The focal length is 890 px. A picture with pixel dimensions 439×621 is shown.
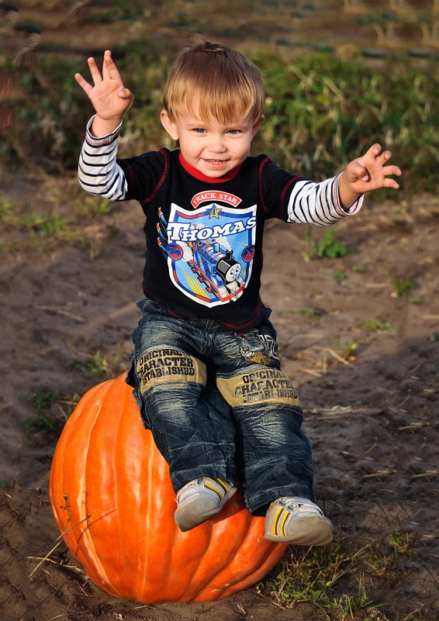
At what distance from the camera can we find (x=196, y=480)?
9.52 feet

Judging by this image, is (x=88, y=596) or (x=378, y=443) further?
(x=378, y=443)

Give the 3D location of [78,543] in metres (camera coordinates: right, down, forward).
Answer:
(-0.52, 0.86, 3.27)

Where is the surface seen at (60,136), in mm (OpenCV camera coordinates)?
(-1284, -1406, 7168)

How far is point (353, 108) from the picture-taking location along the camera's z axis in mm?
7605

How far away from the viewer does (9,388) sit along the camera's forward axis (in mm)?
4652

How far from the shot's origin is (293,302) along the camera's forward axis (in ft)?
18.8

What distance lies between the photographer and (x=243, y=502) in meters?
3.13

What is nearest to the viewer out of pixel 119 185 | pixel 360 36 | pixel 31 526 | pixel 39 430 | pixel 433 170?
pixel 119 185

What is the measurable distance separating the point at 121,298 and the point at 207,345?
2.48 m

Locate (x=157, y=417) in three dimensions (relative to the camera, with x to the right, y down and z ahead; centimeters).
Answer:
(-21, 36, 301)

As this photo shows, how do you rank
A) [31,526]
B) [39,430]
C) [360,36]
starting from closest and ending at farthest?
1. [31,526]
2. [39,430]
3. [360,36]

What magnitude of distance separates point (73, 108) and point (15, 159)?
2.33ft

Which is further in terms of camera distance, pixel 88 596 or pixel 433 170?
pixel 433 170

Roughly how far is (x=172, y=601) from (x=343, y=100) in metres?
5.23

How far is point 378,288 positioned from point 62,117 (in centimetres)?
315

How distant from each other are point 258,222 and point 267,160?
23 cm

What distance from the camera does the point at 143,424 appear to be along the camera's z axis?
315cm

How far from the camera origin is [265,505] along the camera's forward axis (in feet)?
9.88

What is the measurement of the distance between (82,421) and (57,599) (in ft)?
2.16

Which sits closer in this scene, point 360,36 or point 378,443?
point 378,443

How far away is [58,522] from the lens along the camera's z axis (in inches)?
133

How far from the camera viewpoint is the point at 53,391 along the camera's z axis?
466 centimetres
